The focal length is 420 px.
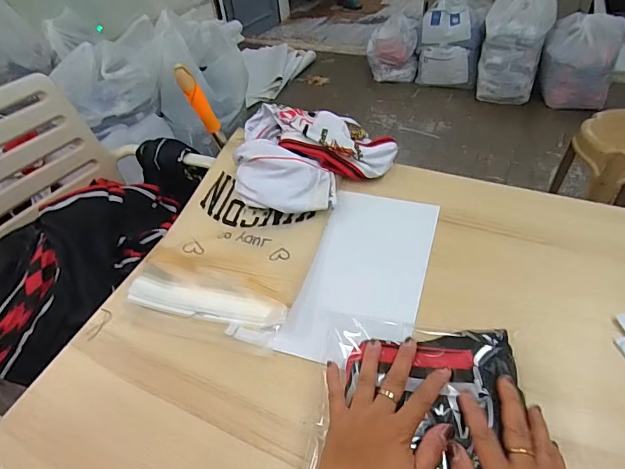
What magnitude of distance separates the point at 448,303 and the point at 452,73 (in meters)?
2.186

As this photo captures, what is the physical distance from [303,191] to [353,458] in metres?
0.373

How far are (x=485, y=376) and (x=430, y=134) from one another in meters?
1.881

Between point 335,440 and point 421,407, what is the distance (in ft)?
0.266

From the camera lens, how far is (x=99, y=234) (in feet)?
2.273

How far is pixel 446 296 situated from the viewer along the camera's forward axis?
19.80 inches

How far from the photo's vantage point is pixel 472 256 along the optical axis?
1.765ft

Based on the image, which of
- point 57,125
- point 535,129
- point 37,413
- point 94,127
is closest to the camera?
point 37,413

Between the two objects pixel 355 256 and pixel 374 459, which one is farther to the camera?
pixel 355 256

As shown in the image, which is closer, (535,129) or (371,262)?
(371,262)

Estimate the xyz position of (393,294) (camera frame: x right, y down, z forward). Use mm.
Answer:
(101, 75, 517)

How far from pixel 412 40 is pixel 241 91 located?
109.9 centimetres

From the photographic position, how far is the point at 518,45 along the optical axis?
6.699ft

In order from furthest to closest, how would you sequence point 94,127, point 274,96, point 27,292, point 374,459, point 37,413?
point 274,96
point 94,127
point 27,292
point 37,413
point 374,459

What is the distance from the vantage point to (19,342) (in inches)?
23.40

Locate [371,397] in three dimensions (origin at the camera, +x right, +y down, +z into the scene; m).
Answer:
(0.055, 0.149, 0.380)

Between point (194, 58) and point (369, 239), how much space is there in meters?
1.659

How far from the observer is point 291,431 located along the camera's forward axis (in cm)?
42.1

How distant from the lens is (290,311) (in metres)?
0.512

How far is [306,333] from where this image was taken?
0.493m

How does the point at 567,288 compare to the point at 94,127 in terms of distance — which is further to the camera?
the point at 94,127

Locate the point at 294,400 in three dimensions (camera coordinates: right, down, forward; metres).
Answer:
(-0.019, 0.177, 0.443)

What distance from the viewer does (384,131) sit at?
2.103 metres
